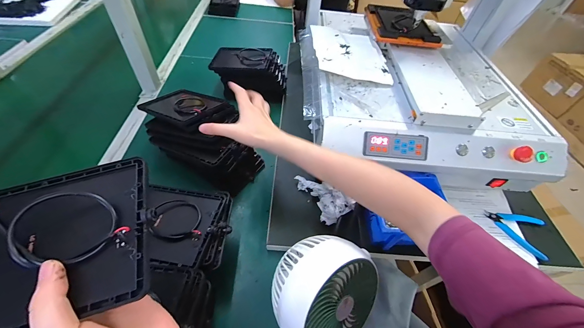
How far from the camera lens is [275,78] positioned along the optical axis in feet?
2.281

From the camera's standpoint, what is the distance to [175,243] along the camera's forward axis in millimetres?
351

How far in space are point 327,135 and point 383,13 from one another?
1.480 ft

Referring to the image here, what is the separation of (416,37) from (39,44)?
1217mm

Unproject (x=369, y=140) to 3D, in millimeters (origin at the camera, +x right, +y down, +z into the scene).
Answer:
(139, -42, 438)

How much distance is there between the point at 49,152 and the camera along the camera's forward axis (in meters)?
0.791

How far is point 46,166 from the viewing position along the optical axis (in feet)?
2.560

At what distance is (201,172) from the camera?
0.514m

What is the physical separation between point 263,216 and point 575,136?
2.667 meters

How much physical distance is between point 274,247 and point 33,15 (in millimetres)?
1324

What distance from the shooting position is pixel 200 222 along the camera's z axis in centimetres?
35.9

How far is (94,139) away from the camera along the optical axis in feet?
2.951

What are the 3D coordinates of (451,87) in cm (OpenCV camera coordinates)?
(32.7, -15.7, 50.4)

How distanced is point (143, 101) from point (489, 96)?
2.869 ft

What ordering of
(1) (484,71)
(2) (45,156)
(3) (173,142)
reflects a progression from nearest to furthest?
(3) (173,142)
(1) (484,71)
(2) (45,156)

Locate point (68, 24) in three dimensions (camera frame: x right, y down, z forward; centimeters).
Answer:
(-86.8, -54.4, 95.3)

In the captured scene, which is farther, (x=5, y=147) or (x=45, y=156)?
(x=45, y=156)

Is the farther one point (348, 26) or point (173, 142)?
point (348, 26)

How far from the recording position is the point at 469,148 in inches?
17.70

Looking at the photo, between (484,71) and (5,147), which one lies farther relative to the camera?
(5,147)

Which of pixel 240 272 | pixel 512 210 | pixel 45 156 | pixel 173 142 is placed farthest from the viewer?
pixel 45 156

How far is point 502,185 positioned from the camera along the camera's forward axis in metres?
0.521

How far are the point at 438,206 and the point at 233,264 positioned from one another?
1.107ft
